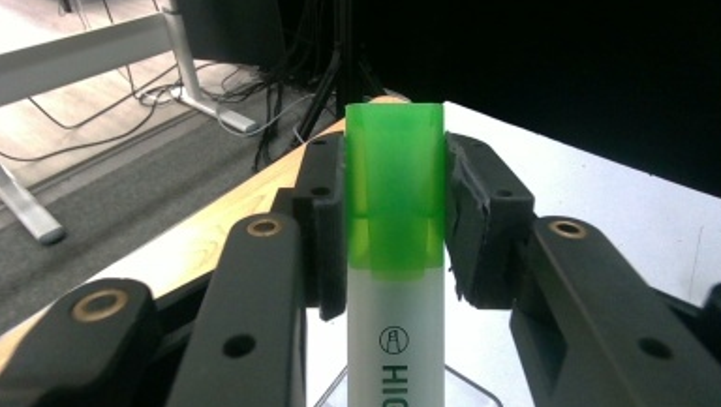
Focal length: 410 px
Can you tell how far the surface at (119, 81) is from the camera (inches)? Its depth is about 82.4 in.
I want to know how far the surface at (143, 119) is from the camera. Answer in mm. Roughly 1818 mm.
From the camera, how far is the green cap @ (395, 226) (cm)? It's about 9.6 cm away.
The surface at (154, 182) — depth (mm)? Roughly 1483 mm from the viewpoint.
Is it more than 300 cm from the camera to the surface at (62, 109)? No.
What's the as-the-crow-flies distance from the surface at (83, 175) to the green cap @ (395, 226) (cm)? roughly 174.1 cm
